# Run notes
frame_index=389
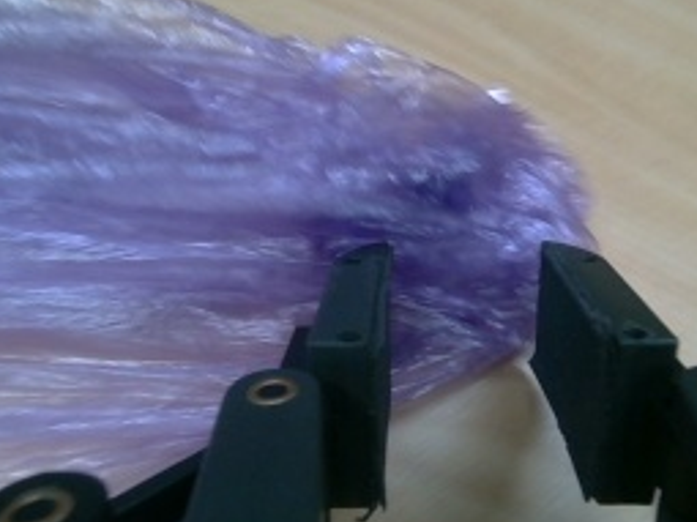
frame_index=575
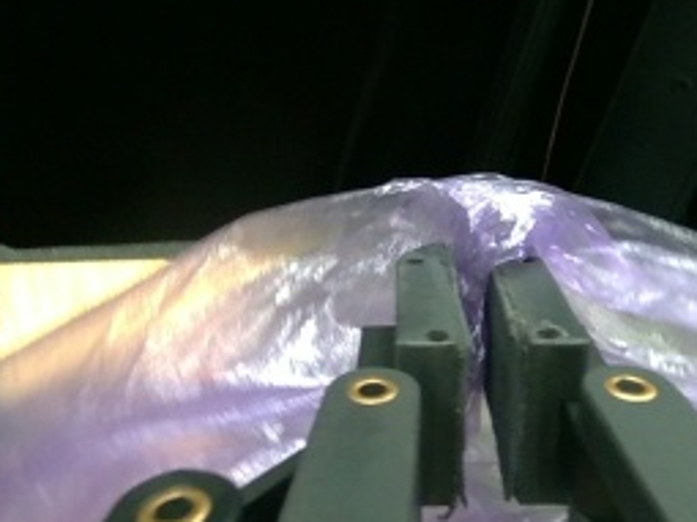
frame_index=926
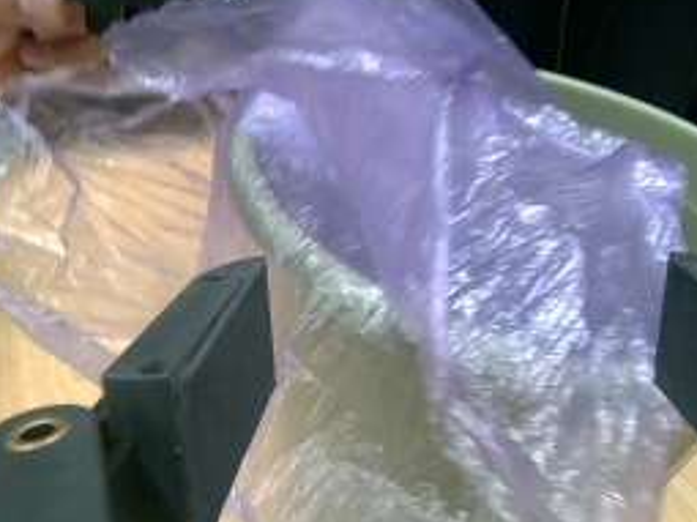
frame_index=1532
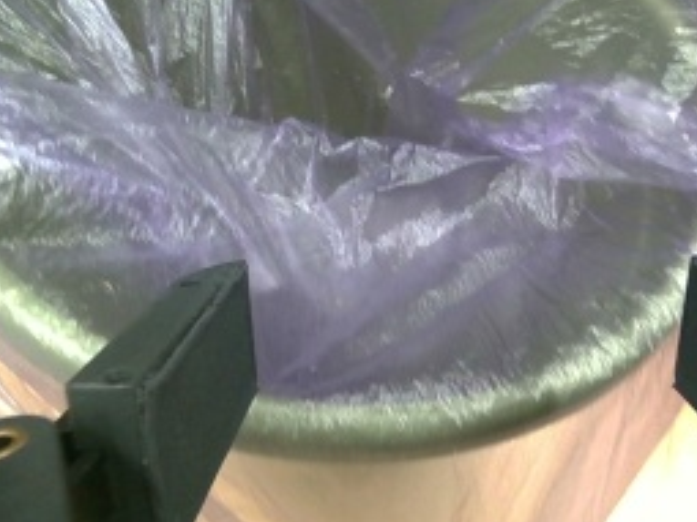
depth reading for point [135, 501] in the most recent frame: 3 inches.
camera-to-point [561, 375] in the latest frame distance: 5 inches.
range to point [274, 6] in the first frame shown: 6 inches.
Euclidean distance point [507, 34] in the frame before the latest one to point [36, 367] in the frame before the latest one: 53 inches.
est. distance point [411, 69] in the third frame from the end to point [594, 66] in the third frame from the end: 18 inches.
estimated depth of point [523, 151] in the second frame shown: 58 inches.
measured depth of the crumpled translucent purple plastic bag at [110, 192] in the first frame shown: 4 inches.
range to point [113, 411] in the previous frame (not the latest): 3 inches.
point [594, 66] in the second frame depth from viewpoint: 55 inches.
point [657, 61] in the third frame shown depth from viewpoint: 55 inches.
